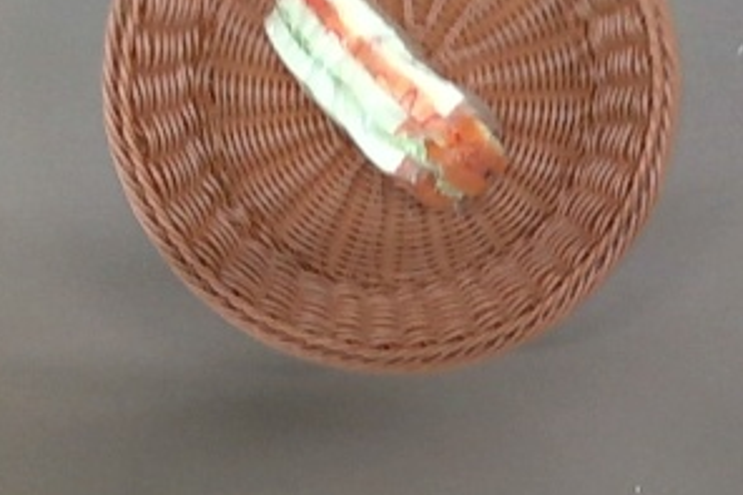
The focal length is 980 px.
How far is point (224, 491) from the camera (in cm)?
61.6
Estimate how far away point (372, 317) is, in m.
0.55
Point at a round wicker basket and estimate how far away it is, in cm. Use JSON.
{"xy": [199, 227], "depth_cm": 53.3}
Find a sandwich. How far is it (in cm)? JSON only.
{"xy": [382, 111], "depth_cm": 43.8}
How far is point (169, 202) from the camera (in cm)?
51.9
